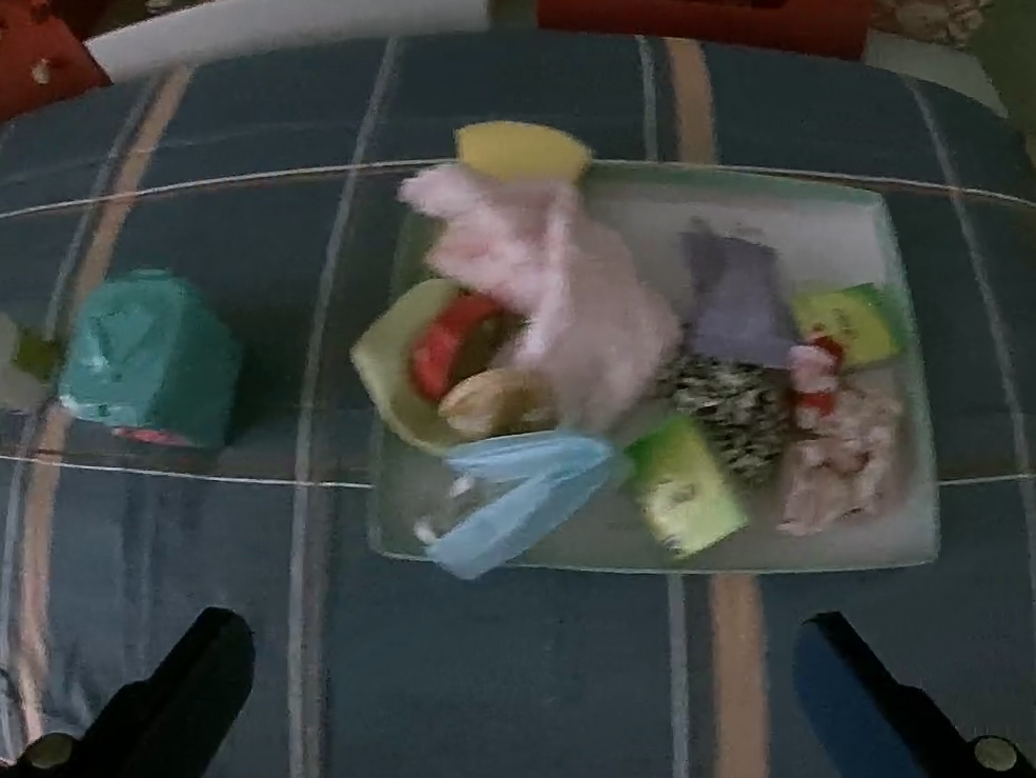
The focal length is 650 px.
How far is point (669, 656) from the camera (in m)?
0.301
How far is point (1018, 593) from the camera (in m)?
0.283
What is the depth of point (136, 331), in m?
0.284
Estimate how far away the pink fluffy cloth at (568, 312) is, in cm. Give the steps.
True span ≈ 14.6 cm
Endpoints: (461, 164), (634, 404)
Apparent span = sqrt((634 - 461)^2 + (404 - 164)^2) = 296 px
Distance from the camera = focal length * true span / apparent span = 650 * 14.6 / 296 = 32.1 cm
